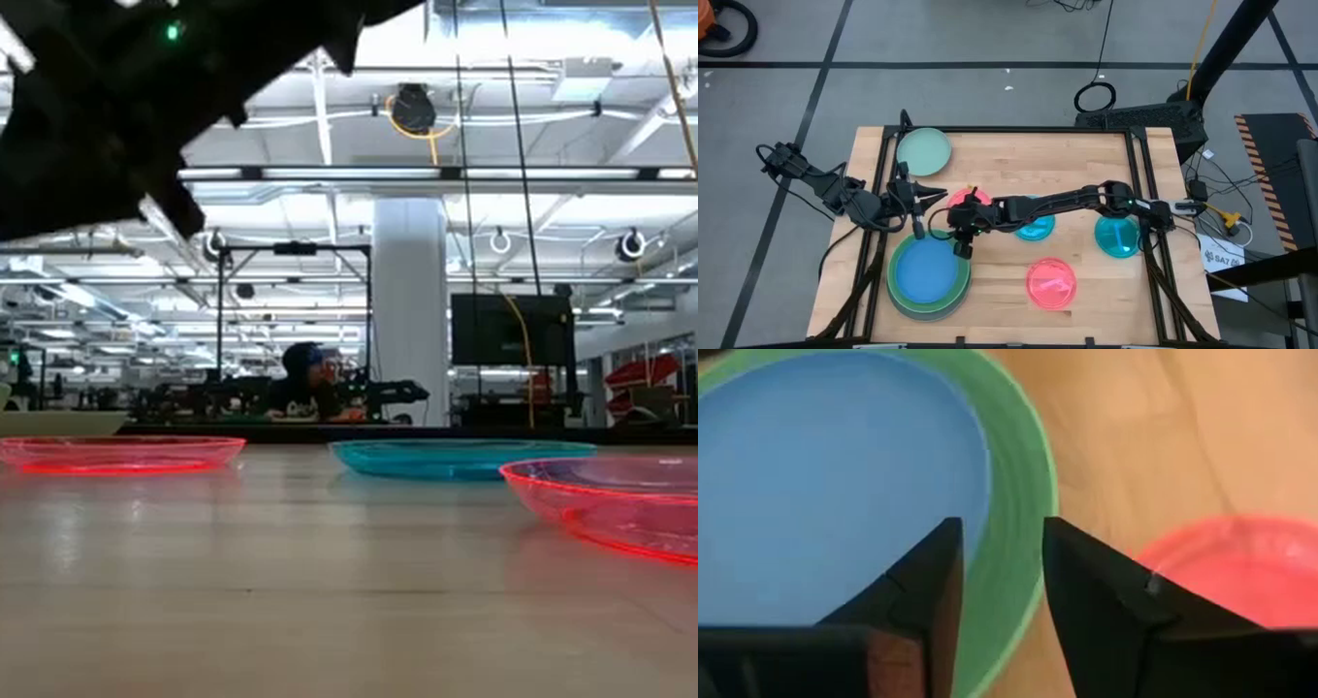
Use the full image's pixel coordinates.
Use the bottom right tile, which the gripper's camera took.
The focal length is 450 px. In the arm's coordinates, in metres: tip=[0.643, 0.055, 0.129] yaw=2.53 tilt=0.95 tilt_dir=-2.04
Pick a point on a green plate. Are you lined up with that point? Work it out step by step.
Green plate: pixel (1018, 483)
Going straight down, the gripper lands at: (1023, 617)
Gap right in the picture ≈ 0.002 m
Gap up in the picture ≈ 0.061 m
Picture right, in the arm's axes = (cos(yaw), sin(yaw)) = (cos(2.53), sin(2.53)) = (-0.819, 0.574)
Picture up, in the arm's axes = (-sin(yaw), cos(yaw)) = (-0.574, -0.819)
Move = gap right × picture right + gap up × picture up = 0.002 × (-0.819, 0.574) + 0.061 × (-0.574, -0.819) = (-0.037, -0.049) m
Goal = tip + move = (0.643, 0.055) + (-0.037, -0.049) = (0.606, 0.006) m
Length of the move = √((-0.037)² + (-0.049)²) = 0.061 m
Lined up (within 0.02 m)? 0.061 ≥ 0.02, so no
